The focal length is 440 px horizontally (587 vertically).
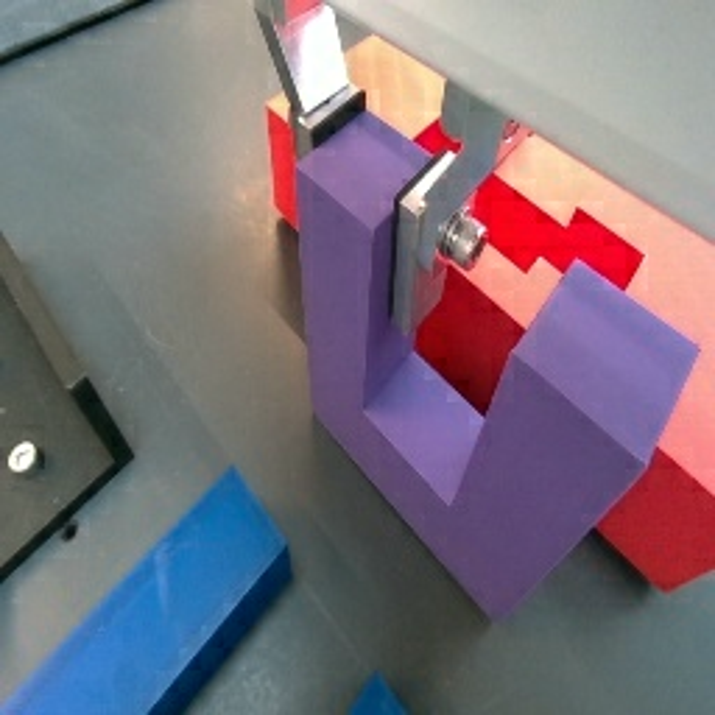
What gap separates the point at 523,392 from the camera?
0.101 meters

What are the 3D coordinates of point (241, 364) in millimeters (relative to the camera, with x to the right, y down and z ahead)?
(-52, 3, 209)

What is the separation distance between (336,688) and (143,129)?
10.68 inches

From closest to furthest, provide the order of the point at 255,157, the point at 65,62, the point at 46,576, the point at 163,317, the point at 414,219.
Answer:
1. the point at 414,219
2. the point at 46,576
3. the point at 163,317
4. the point at 255,157
5. the point at 65,62

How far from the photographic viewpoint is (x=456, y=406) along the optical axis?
0.171 metres

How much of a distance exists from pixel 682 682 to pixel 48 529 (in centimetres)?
24.3

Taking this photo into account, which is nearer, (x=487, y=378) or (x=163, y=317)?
(x=487, y=378)

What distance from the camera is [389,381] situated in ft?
0.577

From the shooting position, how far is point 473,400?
19.5 cm

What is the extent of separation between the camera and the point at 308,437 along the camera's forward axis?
0.195 metres

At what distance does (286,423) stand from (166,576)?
0.073 meters

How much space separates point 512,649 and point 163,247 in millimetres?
221

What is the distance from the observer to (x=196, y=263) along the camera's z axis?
0.235 meters

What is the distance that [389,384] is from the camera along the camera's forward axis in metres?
0.175

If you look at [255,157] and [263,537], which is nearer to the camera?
[263,537]

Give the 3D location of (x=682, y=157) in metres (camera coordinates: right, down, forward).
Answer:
(0.044, -0.020, 0.057)

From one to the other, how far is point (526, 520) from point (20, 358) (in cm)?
21.6

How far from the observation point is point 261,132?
287 mm

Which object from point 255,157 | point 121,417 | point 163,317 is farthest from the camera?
point 255,157

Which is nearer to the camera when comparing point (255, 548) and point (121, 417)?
point (255, 548)

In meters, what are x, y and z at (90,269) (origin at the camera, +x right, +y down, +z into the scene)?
(-0.137, -0.035, 0.229)

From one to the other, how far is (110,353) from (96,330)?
0.014 metres

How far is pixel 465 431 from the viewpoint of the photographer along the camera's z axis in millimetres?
167
